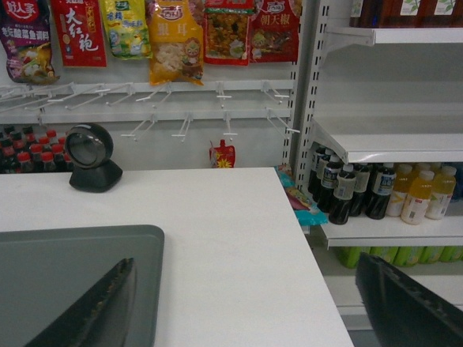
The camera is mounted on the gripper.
how far ahead of the gripper tips is the tray along its axis
A: 19.7 cm B: 13.3 cm

A

left shift needed to align gripper with the tray?
A: Yes B: No

A

by how far is the tray above or below the gripper axis in the wrist cam image
A: 25.3 cm down B: 25.3 cm up

A

